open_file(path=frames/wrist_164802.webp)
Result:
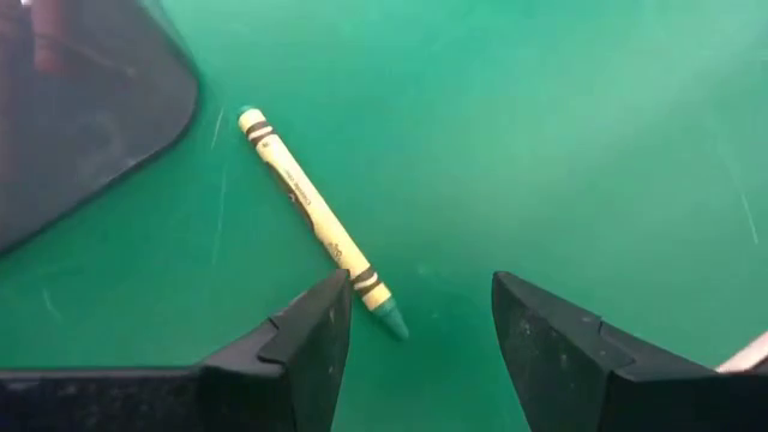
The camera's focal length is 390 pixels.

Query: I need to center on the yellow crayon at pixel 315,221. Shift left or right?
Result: left
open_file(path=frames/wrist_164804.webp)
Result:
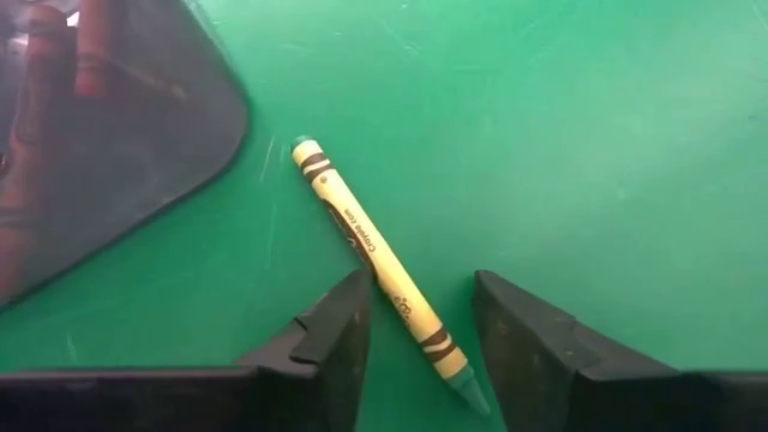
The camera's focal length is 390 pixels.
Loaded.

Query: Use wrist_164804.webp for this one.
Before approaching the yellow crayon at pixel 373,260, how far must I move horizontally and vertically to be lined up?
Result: 14 millimetres left, 7 millimetres up
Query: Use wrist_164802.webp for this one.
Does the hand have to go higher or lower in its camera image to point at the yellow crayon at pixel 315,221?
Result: up
